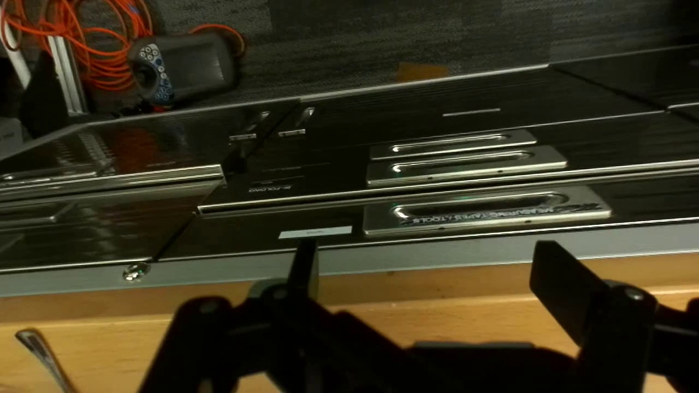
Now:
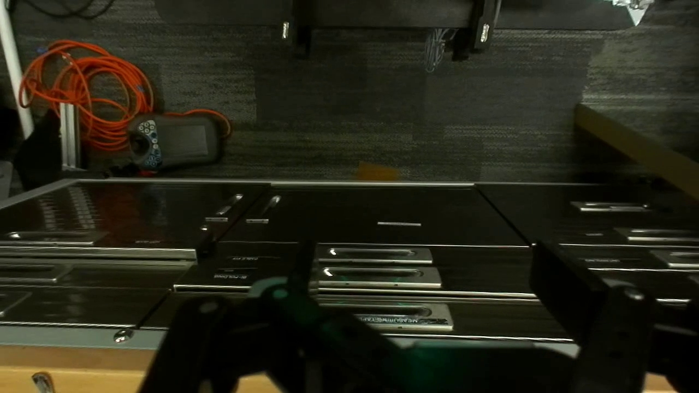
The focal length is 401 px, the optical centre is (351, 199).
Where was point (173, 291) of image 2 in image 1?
[198, 213]
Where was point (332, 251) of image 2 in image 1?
[394, 149]
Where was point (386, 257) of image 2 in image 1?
[471, 146]
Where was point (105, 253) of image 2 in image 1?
[113, 183]
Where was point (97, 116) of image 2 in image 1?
[92, 48]
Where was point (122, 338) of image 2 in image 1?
[135, 275]
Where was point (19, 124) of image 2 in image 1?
[14, 73]
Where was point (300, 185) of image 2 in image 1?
[335, 94]
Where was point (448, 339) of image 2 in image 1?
[612, 229]
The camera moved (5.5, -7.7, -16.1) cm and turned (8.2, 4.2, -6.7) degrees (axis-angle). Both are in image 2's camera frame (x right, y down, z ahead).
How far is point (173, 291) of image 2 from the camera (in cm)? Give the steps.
Same point in image 1: (198, 213)
Lens distortion: small
Without the rotation = (198, 213) rotated by (-8.2, -4.2, 6.7) degrees = (157, 252)
Disparity in y = 252 - 291 = -39 px
Pixels from centre = 252 - 199 = 53 px
Depth = (focal length * move down - pixels from centre * move ahead) / disparity = (401 * (-7.7) - 53 * (-16.1)) / (-39) = (-3087.7 - (-853.3)) / (-39) = -2234.4 / (-39) = 57.3 cm
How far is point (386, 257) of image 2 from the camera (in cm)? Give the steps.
Same point in image 1: (471, 146)
Lens distortion: small
Without the rotation = (471, 146) rotated by (-8.2, -4.2, 6.7) degrees = (441, 216)
Disparity in x = 441 - 386 = 55 px
Pixels from centre = 441 - 351 = 90 px
Depth = (focal length * move right - pixels from centre * move ahead) / disparity = (401 * 5.5 - 90 * (-16.1)) / 55 = (2205.5 - (-1449)) / 55 = 3654.5 / 55 = 66.4 cm
